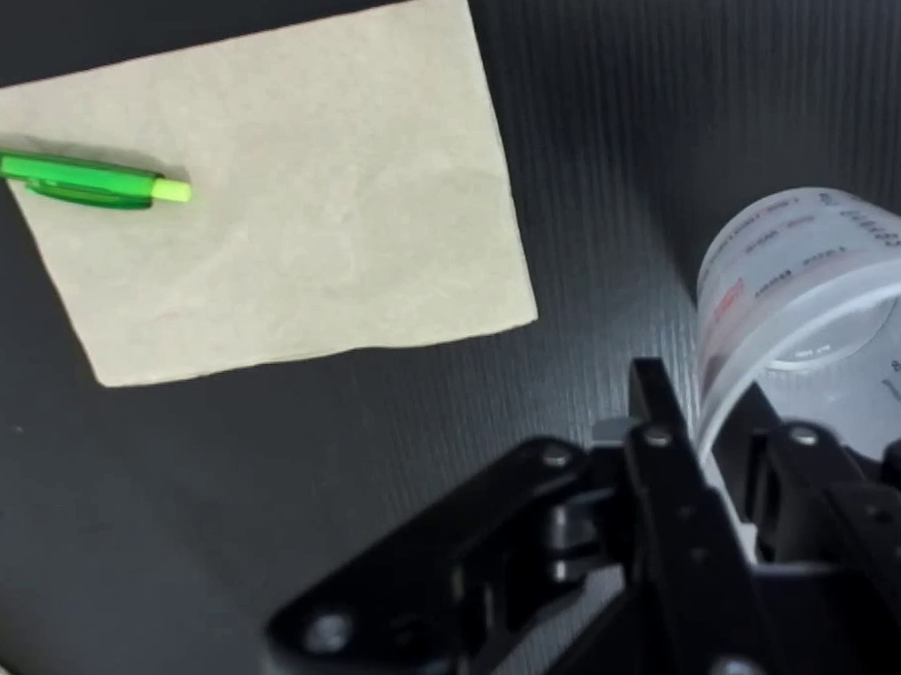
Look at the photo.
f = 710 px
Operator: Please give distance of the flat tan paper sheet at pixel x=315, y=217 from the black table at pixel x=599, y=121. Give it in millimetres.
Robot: Approx. 97mm.
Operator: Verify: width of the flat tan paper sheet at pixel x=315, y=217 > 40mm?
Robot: Yes.
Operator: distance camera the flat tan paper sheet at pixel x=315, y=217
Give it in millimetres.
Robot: Approx. 233mm.
